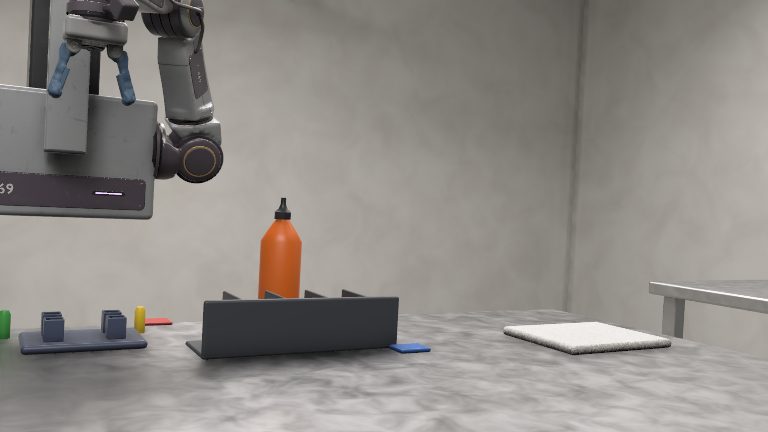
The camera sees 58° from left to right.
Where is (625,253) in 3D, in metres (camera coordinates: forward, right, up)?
(5.288, 1.826, -0.283)

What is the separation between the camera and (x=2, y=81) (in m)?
3.77

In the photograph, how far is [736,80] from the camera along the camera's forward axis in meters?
4.54

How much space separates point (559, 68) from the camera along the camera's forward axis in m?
5.66

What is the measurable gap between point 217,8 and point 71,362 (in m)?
3.67

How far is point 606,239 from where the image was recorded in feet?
17.91

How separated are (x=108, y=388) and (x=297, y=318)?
1.064ft

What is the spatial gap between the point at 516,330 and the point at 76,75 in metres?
0.90

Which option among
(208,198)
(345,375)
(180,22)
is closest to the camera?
(345,375)

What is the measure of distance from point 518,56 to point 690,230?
1.83 metres

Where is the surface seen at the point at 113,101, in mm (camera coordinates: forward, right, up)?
(1186, -459, 194)

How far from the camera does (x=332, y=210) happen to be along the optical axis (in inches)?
186.66

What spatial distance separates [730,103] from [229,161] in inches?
128.43

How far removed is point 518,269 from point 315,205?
71.72 inches

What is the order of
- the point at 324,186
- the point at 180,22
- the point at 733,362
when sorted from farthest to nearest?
the point at 324,186, the point at 733,362, the point at 180,22

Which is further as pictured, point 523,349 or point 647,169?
point 647,169

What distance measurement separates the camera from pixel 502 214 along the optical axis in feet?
17.86

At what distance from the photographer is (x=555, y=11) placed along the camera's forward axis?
561.4 cm

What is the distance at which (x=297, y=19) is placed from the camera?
4.56 m

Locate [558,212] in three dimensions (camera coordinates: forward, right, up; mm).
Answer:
(5722, 1427, 29)

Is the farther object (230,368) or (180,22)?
(180,22)

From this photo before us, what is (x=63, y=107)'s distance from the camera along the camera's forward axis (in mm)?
1108
